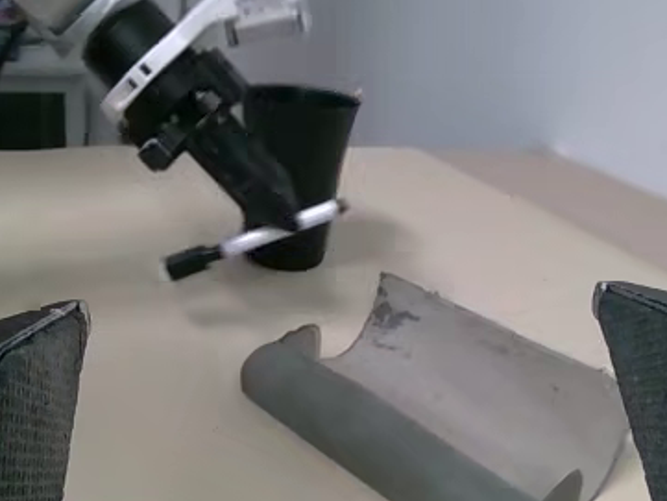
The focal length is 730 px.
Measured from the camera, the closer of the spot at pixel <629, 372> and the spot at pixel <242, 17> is the spot at pixel <629, 372>.
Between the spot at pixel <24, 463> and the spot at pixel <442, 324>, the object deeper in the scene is the spot at pixel <442, 324>.
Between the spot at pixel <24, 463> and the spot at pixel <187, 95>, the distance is 0.314 metres.
